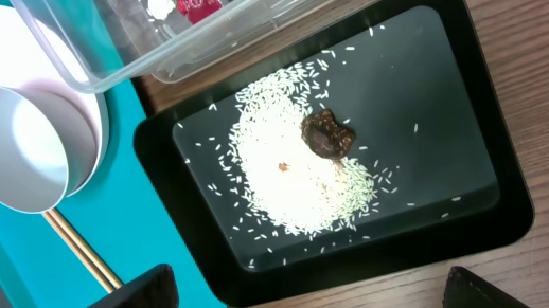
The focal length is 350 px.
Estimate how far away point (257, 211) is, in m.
0.32
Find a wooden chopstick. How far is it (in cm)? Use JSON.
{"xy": [80, 254], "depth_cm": 38.6}
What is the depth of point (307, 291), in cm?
29.6
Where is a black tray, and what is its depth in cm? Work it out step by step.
Position in the image: (411, 79)
Endpoints: (290, 47), (367, 277)
Size in the image = √((367 − 290)² + (277 − 47)²) = 243 px
Real size ≈ 19.2 cm
Distance = focal length × real size / size in the image = 350 × 19.2 / 243 = 27.7 cm
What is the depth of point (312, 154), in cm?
29.2
